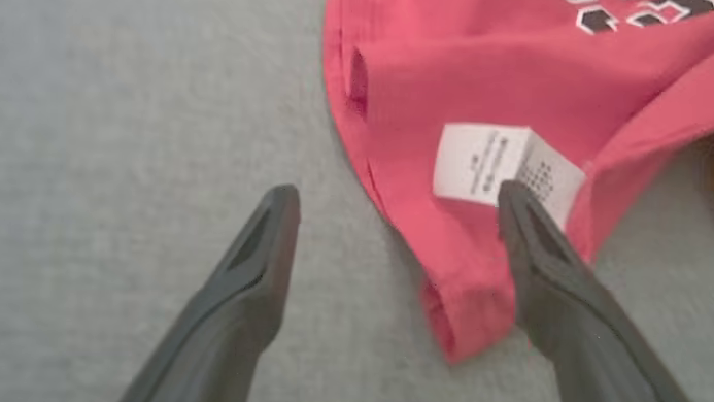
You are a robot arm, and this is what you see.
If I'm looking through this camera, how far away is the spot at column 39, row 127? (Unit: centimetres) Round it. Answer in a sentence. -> The spot at column 39, row 127 appears at a camera distance of 16 centimetres.
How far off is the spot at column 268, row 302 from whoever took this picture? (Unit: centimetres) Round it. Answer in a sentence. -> Looking through the camera, the spot at column 268, row 302 is about 8 centimetres away.
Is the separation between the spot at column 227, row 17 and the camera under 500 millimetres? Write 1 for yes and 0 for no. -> 1
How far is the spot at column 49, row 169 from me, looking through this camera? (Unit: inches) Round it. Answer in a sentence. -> The z-distance from the camera to the spot at column 49, row 169 is 6 inches.
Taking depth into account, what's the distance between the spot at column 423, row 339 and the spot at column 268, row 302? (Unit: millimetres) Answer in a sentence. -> The spot at column 423, row 339 and the spot at column 268, row 302 are 76 millimetres apart.
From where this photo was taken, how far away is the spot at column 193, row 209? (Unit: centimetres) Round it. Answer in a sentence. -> Measured from the camera, the spot at column 193, row 209 is 15 centimetres away.
